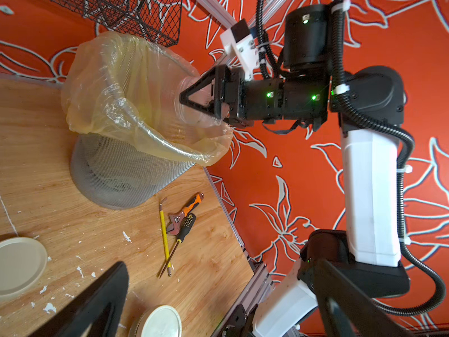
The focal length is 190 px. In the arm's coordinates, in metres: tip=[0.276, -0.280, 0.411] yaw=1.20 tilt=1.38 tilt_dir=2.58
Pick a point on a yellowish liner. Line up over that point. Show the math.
Yellowish liner: at (109, 87)
Going straight down, the gripper lands: below the picture
Error right in the picture ≈ -0.105 m
Error up in the picture ≈ 0.215 m
Picture right, in the arm's axes = (cos(yaw), sin(yaw)) = (cos(1.20), sin(1.20)) = (0.362, 0.932)
Picture up, in the arm's axes = (-sin(yaw), cos(yaw)) = (-0.932, 0.362)
Move = error right × picture right + error up × picture up = -0.105 × (0.362, 0.932) + 0.215 × (-0.932, 0.362) = (-0.238, -0.020) m
Target = tip + move = (0.276, -0.280) + (-0.238, -0.020) = (0.038, -0.300) m
Distance to move = √((-0.238)² + (-0.020)²) = 0.239 m
Already lined up (within 0.02 m)? 0.239 ≥ 0.02, so no
